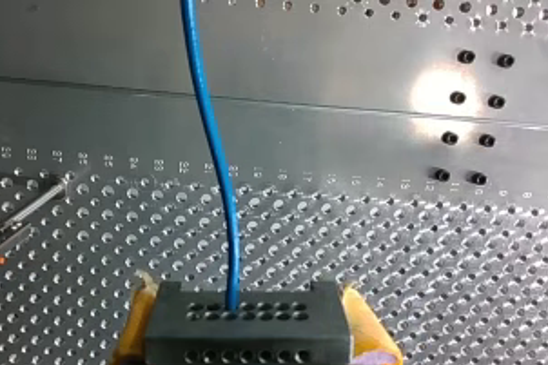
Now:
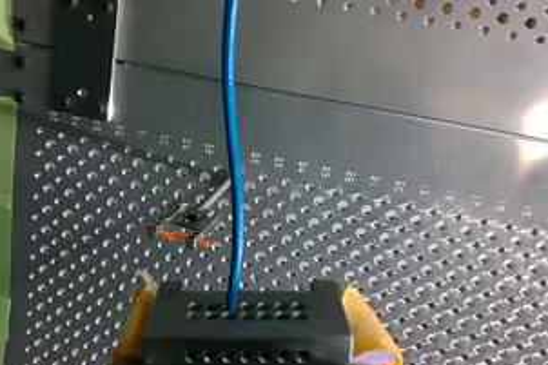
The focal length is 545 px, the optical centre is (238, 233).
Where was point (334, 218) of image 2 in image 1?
[176, 211]
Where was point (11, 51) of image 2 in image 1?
out of view
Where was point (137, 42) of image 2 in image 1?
out of view
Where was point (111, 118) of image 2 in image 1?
out of view
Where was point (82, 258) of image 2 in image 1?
out of view
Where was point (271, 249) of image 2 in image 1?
[117, 251]
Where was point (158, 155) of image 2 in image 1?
out of view
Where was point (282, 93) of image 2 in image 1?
[99, 88]
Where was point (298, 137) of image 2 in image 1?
[123, 132]
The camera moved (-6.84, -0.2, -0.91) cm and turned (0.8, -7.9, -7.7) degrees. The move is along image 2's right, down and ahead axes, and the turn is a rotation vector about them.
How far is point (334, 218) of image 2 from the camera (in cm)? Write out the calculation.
Same point in image 1: (176, 211)
Lens distortion: small
Without the rotation = (176, 211) rotated by (-0.8, 7.9, 7.7) degrees = (254, 216)
Shift in x = 254 - 334 = -80 px
Pixels from centre = 254 - 238 = 16 px
Depth = (focal length * move right - pixels from centre * move ahead) / shift = (545 * (-6.84) - 16 * (-0.91)) / (-80) = (-3727.8 - (-14.56)) / (-80) = -3713.24 / (-80) = 46.4 cm
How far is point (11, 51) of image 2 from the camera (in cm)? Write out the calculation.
Same point in image 1: out of view, so can't triangulate
Depth by eye ~ 46.4 cm
